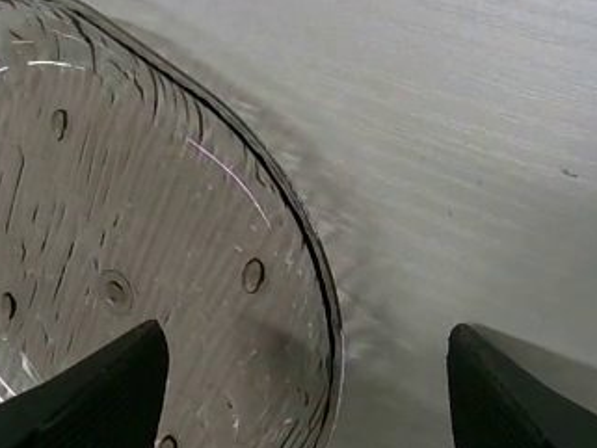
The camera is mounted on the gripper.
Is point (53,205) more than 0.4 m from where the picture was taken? no
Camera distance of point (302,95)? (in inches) Roughly 6.1 in.
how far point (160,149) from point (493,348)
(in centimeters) Best guess: 9.4 cm.
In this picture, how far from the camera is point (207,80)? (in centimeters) Maybe 16.6 cm.
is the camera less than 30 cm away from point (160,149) yes
